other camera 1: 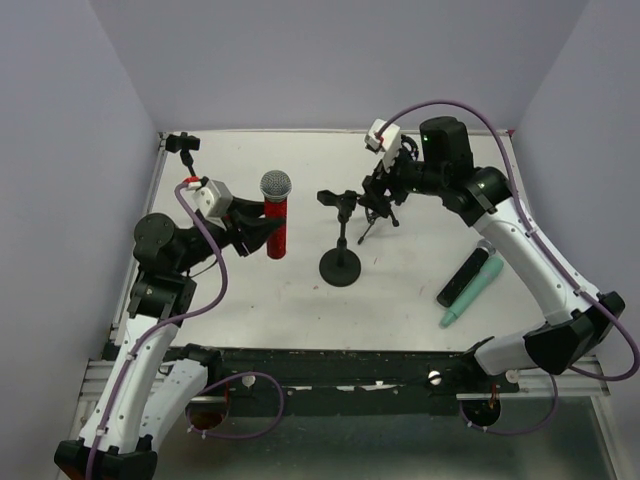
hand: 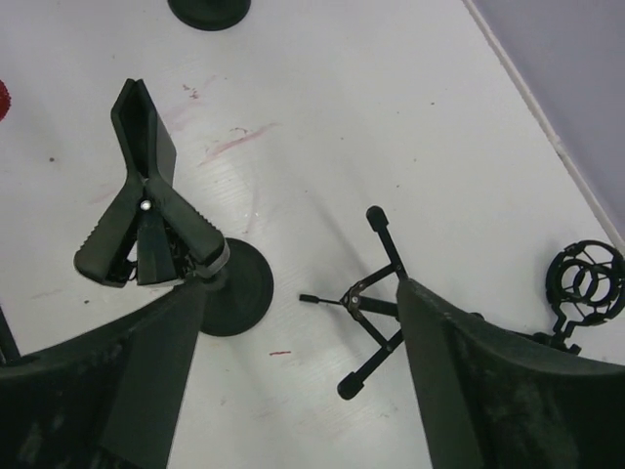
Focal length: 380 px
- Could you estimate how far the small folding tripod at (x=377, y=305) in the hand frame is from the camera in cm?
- approx. 37.3 cm
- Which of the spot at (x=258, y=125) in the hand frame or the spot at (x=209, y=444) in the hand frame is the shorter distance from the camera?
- the spot at (x=209, y=444) in the hand frame
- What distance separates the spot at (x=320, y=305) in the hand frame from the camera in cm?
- approx. 44.8 cm
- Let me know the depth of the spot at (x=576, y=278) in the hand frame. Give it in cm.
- approx. 47.1 cm
